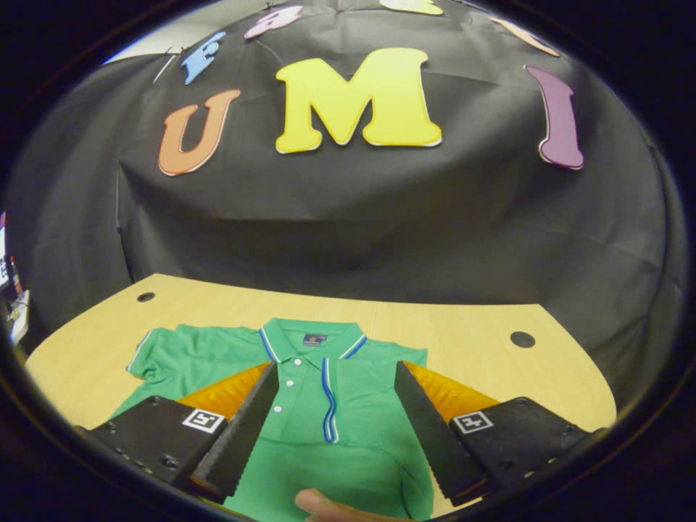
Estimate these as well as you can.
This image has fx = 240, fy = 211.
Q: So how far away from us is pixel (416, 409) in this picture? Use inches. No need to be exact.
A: 4 in
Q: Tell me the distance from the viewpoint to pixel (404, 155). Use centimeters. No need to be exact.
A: 37 cm
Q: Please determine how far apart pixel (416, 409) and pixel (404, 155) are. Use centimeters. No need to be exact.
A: 42 cm
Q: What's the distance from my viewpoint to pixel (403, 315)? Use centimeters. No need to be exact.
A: 44 cm
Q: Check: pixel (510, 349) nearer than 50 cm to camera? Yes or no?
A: yes
